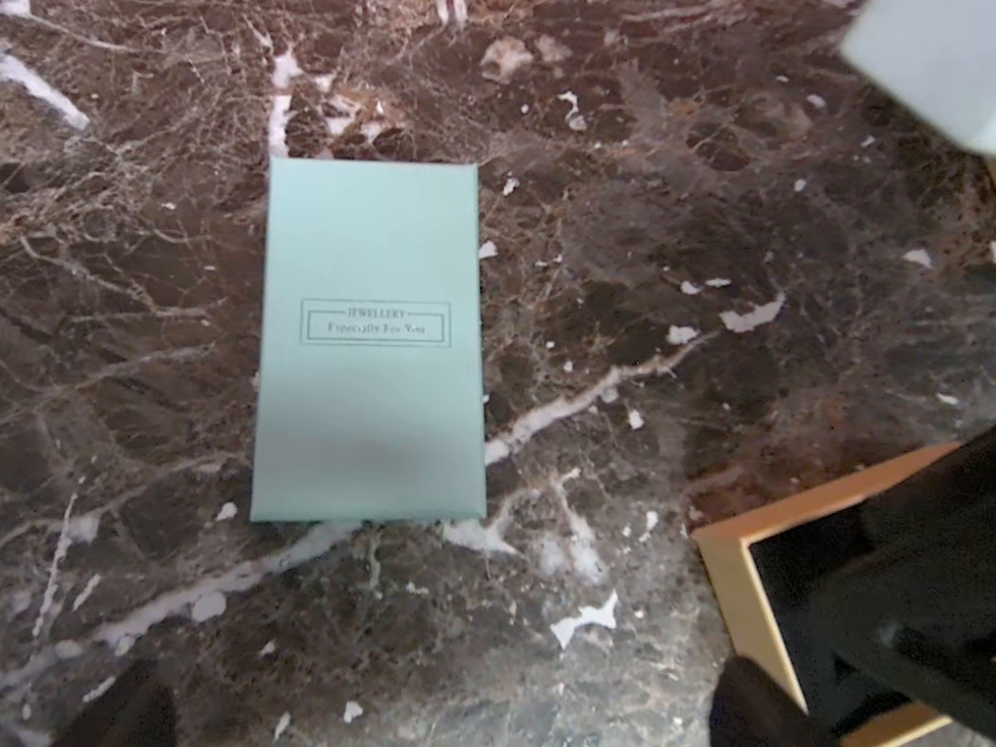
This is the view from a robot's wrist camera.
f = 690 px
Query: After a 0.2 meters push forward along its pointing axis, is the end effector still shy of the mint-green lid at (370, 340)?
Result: no
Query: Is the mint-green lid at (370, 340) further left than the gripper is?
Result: yes
